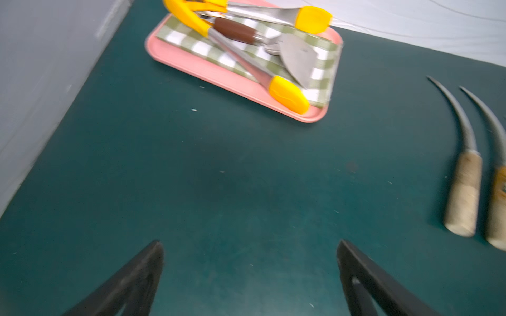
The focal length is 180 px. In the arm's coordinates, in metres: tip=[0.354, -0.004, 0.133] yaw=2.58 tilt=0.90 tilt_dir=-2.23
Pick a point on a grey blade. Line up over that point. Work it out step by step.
Grey blade: at (297, 54)
Where the gripper would land: (238, 246)
Error right in the image ≈ 0.093 m
Error up in the image ≈ 0.280 m
Image right, in the arm's axes = (cos(yaw), sin(yaw)) = (cos(2.58), sin(2.58)) = (-0.846, 0.533)
Image up, in the arm's axes = (-sin(yaw), cos(yaw)) = (-0.533, -0.846)
Move = error right * image right + error up * image up = 0.093 * (-0.846, 0.533) + 0.280 * (-0.533, -0.846) = (-0.228, -0.187) m
Goal = tip + move = (0.354, -0.004) + (-0.228, -0.187) = (0.126, -0.191) m
Length of the move = sqrt((-0.228)^2 + (-0.187)^2) = 0.295 m
Lined up to begin with (within 0.02 m)? 0.295 >= 0.02, so no
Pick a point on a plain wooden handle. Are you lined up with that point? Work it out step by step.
Plain wooden handle: at (457, 206)
Where the gripper would land: (238, 246)
Error right in the image ≈ 0.293 m
Error up in the image ≈ 0.044 m
Image right, in the arm's axes = (cos(yaw), sin(yaw)) = (cos(2.58), sin(2.58)) = (-0.846, 0.533)
Image up, in the arm's axes = (-sin(yaw), cos(yaw)) = (-0.533, -0.846)
Move = error right * image right + error up * image up = 0.293 * (-0.846, 0.533) + 0.044 * (-0.533, -0.846) = (-0.271, 0.119) m
Goal = tip + move = (0.354, -0.004) + (-0.271, 0.119) = (0.083, 0.115) m
Length of the move = sqrt((-0.271)^2 + 0.119^2) = 0.296 m
Lined up (within 0.02 m)? 0.296 >= 0.02, so no
